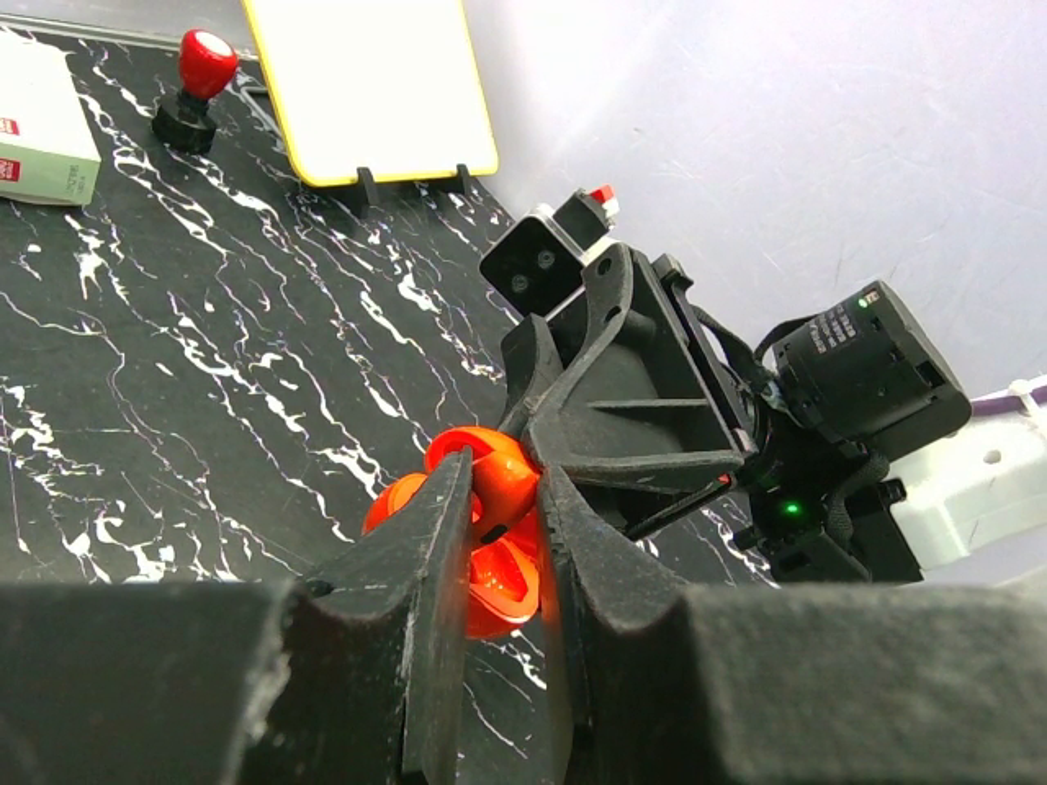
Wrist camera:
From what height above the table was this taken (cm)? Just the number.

29.6

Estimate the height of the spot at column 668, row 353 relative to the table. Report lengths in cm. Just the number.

20.5

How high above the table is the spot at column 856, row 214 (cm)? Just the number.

24.0

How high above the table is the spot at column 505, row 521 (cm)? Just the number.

18.3

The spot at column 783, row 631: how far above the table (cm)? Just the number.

27.7

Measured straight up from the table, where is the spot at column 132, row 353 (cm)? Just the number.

0.0

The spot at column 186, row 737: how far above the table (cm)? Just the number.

26.0

